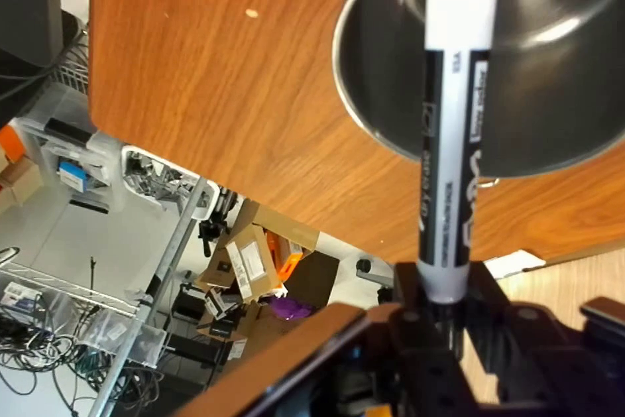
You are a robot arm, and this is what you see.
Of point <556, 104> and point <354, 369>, point <556, 104> is lower.
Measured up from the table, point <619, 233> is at 0 inches.
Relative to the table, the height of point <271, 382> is 7 inches.
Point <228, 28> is 0 inches above the table.
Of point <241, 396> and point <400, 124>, point <400, 124> is lower.
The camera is 7 inches above the table.
